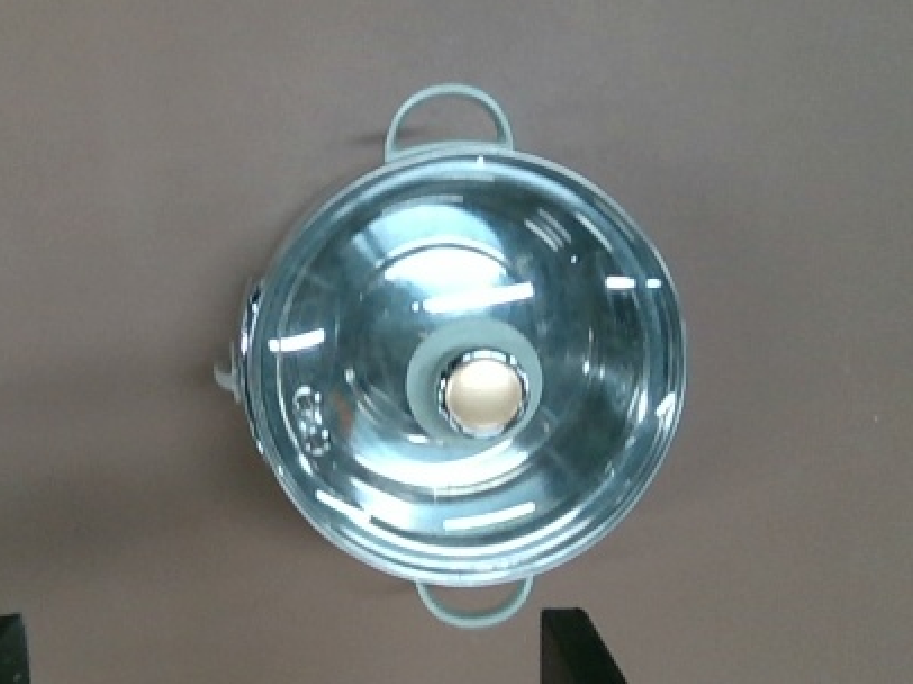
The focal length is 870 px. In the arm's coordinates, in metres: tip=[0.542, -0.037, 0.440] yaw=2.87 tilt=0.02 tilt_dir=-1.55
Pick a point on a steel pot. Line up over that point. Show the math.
Steel pot: at (459, 372)
Going straight down, the gripper lands at: (323, 345)
Error right in the picture ≈ 0.069 m
Error up in the picture ≈ 0.003 m
Picture right, in the arm's axes = (cos(yaw), sin(yaw)) = (cos(2.87), sin(2.87)) = (-0.963, 0.268)
Picture up, in the arm's axes = (-sin(yaw), cos(yaw)) = (-0.268, -0.963)
Move = error right · picture right + error up · picture up = 0.069 · (-0.963, 0.268) + 0.003 · (-0.268, -0.963) = (-0.067, 0.016) m
New position = tip + move = (0.542, -0.037) + (-0.067, 0.016) = (0.475, -0.021) m
Length of the move = √((-0.067)² + 0.016²) = 0.069 m
Lined up before the move (within 0.02 m)? 0.069 ≥ 0.02, so no
